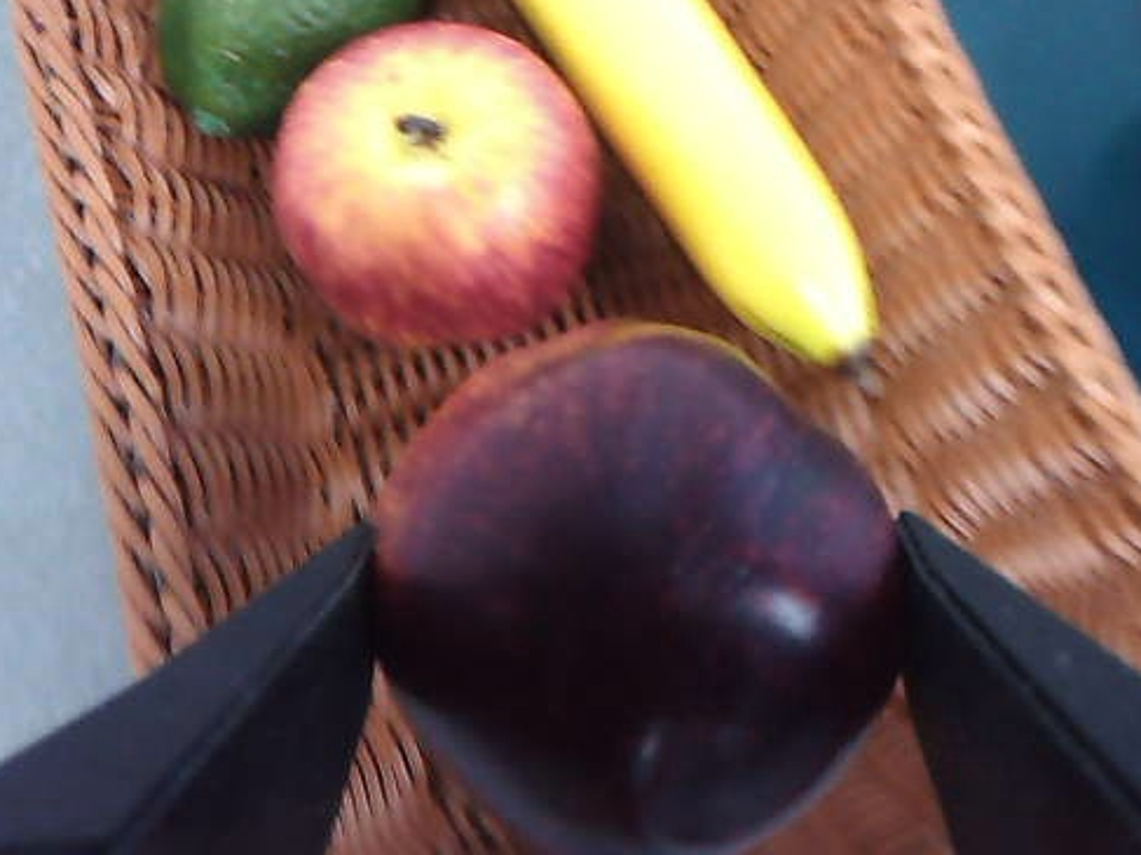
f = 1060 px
Let's figure out how wide the red-orange apple located at (439, 174) is. Reply in plain English. The red-orange apple located at (439, 174): about 69 millimetres.
Between the basket located at (1046, 411) and the plum located at (638, 600), what's closest to the camera? Reply in plain English. the plum
Seen from the camera, which is farther off, the yellow banana located at (624, 38) or the red-orange apple located at (439, 174)? Reply in plain English. The yellow banana is more distant.
